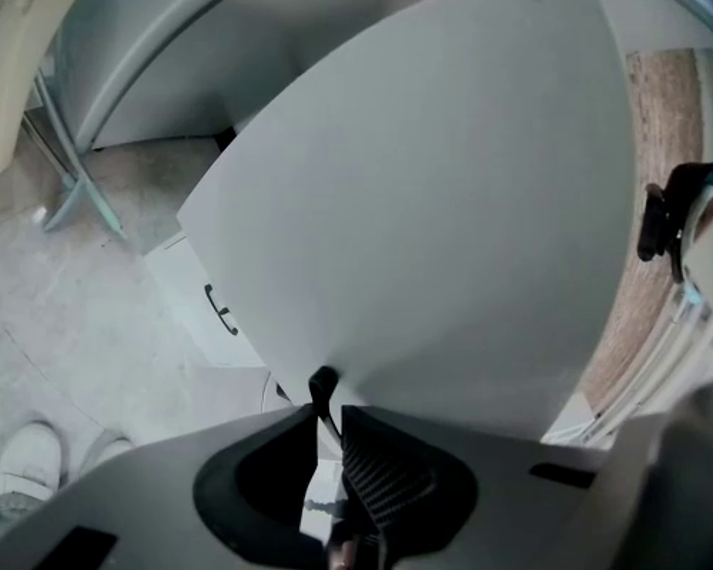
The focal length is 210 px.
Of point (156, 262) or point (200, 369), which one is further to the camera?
point (200, 369)

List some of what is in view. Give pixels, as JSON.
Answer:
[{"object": "thin black handle", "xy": [321, 386]}]

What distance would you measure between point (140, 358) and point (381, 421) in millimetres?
494

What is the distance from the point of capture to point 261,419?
0.256 feet

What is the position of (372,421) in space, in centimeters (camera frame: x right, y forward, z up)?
(0.9, 9.0, -6.4)

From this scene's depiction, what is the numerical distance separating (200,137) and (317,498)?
4.921 ft

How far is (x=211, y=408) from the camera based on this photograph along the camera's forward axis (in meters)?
0.427

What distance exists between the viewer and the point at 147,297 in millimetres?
337

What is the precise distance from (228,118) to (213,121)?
6.0cm

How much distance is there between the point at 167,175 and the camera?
0.417 metres

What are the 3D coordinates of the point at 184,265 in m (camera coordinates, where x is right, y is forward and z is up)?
(-0.315, 0.325, 0.040)

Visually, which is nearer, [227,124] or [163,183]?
[163,183]

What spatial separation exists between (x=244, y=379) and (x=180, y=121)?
2.508 feet

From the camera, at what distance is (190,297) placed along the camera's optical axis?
1.180 ft

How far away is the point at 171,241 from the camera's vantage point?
0.308 metres

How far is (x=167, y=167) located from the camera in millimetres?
417

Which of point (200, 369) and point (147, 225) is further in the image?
point (200, 369)

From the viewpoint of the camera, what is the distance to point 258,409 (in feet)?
1.950
